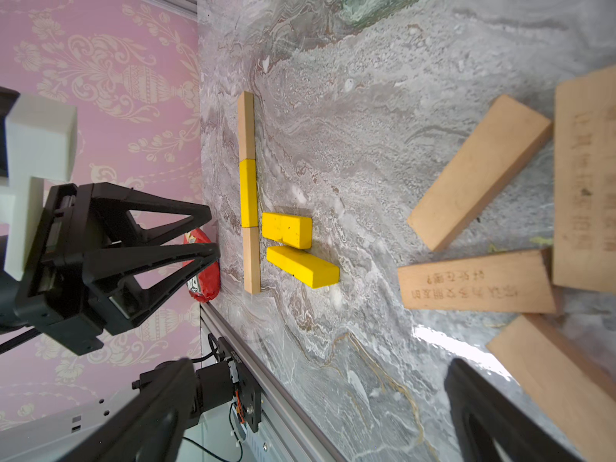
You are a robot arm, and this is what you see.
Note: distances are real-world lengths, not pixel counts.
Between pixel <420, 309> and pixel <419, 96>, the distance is 128 millimetres.
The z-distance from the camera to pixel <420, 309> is 168 millimetres.
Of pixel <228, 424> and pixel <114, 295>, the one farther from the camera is pixel <228, 424>.
